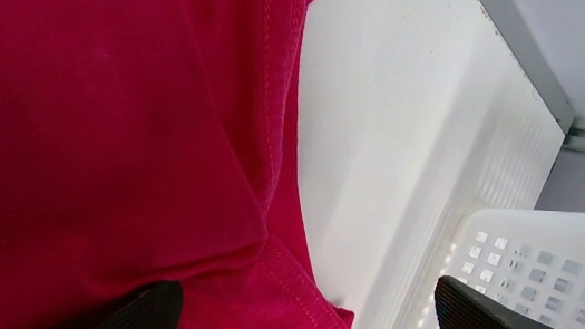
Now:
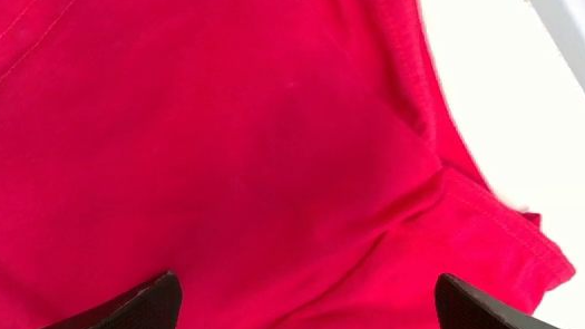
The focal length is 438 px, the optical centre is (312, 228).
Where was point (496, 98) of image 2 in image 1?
out of view
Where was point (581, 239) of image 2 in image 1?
[386, 56]
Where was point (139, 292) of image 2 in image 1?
on the gripper
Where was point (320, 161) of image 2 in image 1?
out of view
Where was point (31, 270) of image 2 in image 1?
out of view
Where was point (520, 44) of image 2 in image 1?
out of view
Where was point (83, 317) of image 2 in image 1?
on the gripper
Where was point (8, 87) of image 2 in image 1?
out of view
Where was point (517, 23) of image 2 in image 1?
out of view
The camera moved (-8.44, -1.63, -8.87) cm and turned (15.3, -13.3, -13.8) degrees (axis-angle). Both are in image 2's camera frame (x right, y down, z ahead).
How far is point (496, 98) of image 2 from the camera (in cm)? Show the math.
Same point in image 1: out of view, so can't triangulate
Depth by eye ≈ 21.7 cm
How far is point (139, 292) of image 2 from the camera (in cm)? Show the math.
Same point in image 1: it moves with the camera, so can't triangulate
Depth by eye ≈ 11.9 cm
